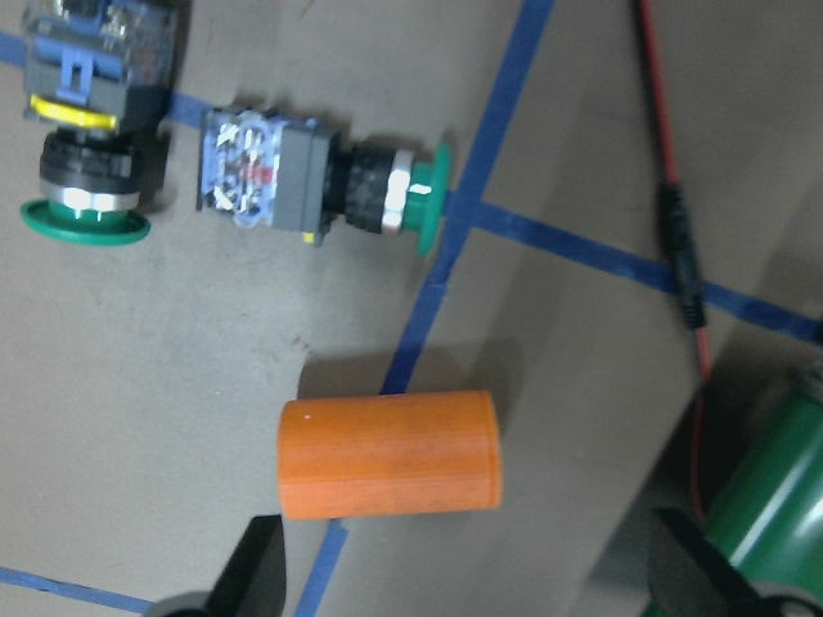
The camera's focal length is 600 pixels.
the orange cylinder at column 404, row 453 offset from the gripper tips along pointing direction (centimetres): 6
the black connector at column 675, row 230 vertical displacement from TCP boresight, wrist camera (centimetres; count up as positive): 8
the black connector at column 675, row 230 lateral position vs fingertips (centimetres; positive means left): -8
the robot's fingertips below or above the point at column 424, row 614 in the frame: above
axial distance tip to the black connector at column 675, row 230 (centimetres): 7
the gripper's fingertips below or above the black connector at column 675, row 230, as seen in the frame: below
